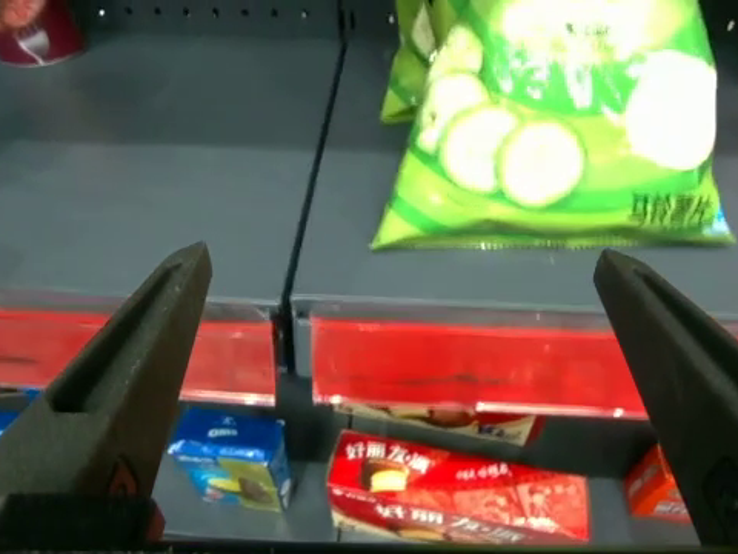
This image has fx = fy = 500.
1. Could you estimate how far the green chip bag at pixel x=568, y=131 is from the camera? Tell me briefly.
The distance from the camera to the green chip bag at pixel x=568, y=131 is 20.2 cm.
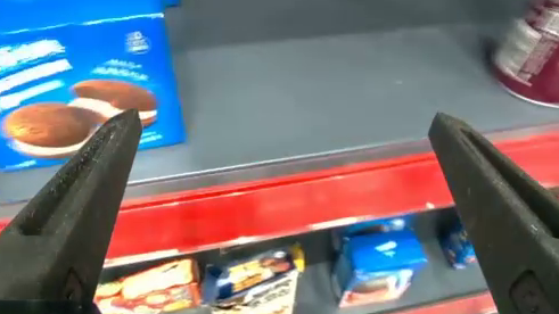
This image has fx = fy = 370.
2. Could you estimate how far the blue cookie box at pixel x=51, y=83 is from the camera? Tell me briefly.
The distance from the camera to the blue cookie box at pixel x=51, y=83 is 17.6 cm.
